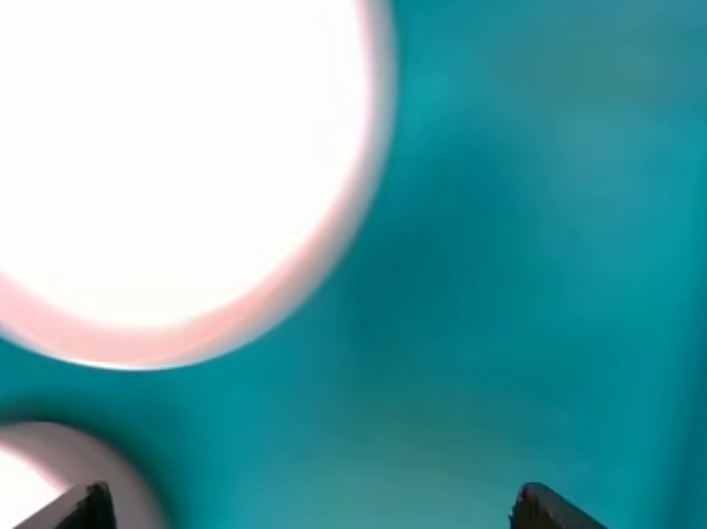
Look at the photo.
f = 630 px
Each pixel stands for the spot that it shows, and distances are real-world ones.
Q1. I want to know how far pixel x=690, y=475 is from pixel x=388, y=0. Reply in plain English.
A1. The distance of pixel x=690, y=475 from pixel x=388, y=0 is about 0.171 metres.

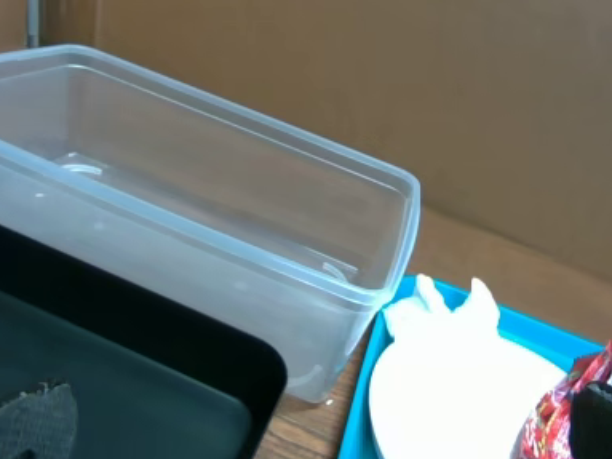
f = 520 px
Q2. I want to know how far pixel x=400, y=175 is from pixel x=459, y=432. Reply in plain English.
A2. The distance of pixel x=400, y=175 from pixel x=459, y=432 is about 0.190 metres.

